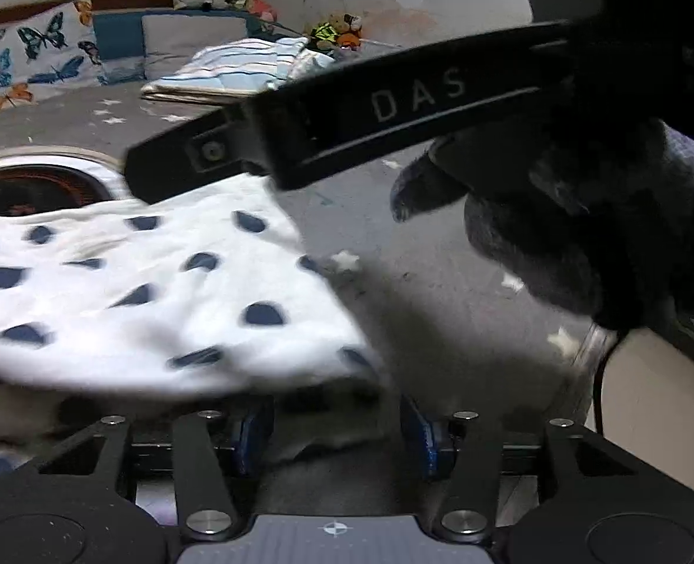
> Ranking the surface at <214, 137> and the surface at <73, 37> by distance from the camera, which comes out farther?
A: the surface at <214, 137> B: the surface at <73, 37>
B
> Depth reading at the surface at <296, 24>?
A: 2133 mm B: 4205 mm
A
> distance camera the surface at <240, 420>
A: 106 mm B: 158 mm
A
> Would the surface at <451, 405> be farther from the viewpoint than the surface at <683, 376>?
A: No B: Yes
A
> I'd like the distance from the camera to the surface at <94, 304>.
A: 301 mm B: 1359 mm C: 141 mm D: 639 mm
C
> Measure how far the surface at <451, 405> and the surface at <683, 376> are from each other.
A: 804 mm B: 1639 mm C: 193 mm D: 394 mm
B
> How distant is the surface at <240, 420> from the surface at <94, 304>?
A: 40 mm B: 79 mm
B
